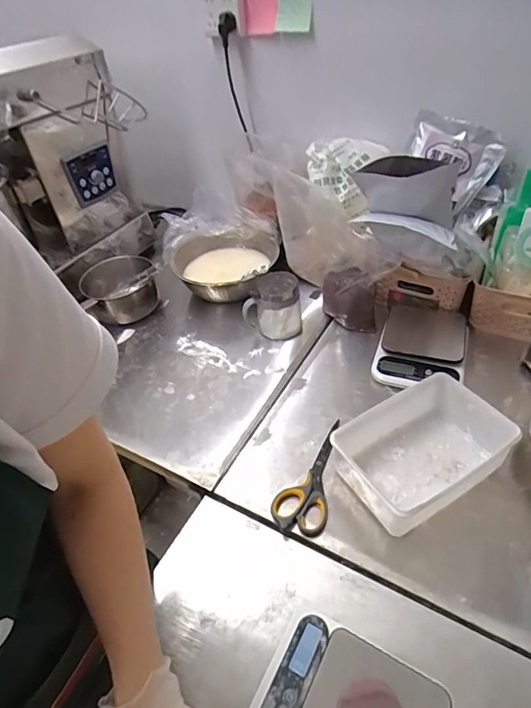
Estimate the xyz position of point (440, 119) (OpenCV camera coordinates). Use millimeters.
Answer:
(338, -454, 840)

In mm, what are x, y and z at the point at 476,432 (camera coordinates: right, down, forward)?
(313, 116, 645)

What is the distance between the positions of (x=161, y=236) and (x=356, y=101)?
1.830ft

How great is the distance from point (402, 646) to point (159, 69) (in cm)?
121.2

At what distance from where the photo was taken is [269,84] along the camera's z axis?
0.941m

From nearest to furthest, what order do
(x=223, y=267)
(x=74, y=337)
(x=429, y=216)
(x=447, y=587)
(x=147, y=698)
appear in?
1. (x=74, y=337)
2. (x=147, y=698)
3. (x=447, y=587)
4. (x=429, y=216)
5. (x=223, y=267)

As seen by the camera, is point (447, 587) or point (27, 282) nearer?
point (27, 282)

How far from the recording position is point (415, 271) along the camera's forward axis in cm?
78.0

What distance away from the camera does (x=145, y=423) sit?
0.728m

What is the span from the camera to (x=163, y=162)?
46.80 inches

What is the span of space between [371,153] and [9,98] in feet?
3.652

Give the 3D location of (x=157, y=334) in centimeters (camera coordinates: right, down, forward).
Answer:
(-22.4, -4.0, 89.7)

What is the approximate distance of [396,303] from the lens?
0.879 metres

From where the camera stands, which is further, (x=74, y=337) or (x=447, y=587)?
(x=447, y=587)

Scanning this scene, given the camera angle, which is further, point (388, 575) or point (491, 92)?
point (491, 92)

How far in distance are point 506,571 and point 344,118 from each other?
3.199ft

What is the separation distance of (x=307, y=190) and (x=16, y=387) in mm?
705

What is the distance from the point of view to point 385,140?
987 millimetres

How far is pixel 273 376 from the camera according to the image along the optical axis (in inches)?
31.31

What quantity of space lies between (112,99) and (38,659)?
3.239ft

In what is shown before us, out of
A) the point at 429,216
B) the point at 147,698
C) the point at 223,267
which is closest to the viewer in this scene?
the point at 147,698

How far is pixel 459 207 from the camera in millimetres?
881

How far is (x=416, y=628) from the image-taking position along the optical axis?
1.599ft
